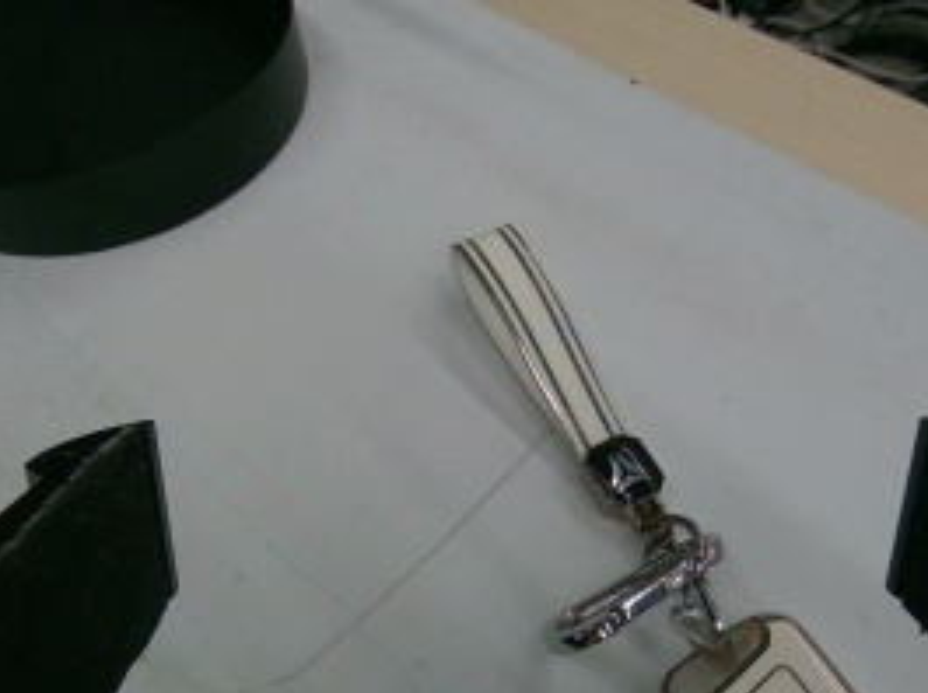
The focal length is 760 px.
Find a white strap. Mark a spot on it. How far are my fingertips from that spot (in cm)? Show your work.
Where the fingertips would meet: pixel (507, 477), depth ≈ 11.2 cm
White strap: pixel (502, 274), depth ≈ 20.3 cm
Ahead = object depth - fingertip depth = 20.3 - 11.2 = 9.1 cm
Right of the fingertips ≈ 0.6 cm
Down from the fingertips ≈ -4.7 cm
Straight-line distance = √(ahead² + right² + down²) = √(9.1² + 0.6² + (-4.7)²) = 10.3 cm
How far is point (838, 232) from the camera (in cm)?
23.2
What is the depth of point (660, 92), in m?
0.270
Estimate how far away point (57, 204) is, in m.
0.224
